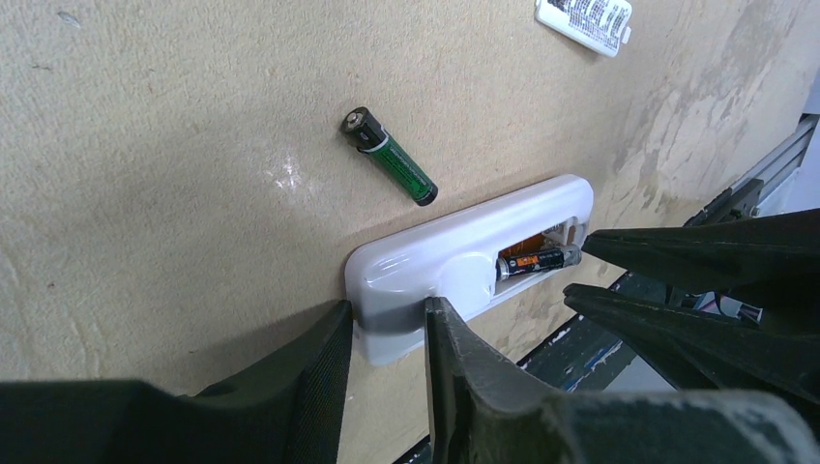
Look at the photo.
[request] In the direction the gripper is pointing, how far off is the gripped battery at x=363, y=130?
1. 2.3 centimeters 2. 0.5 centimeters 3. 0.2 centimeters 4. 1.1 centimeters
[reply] 1
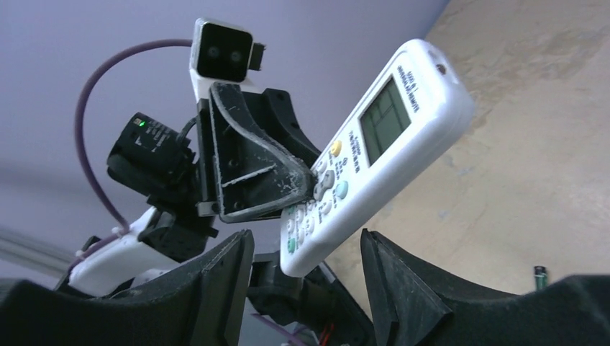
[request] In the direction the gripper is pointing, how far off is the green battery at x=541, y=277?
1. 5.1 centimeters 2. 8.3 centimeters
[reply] 1
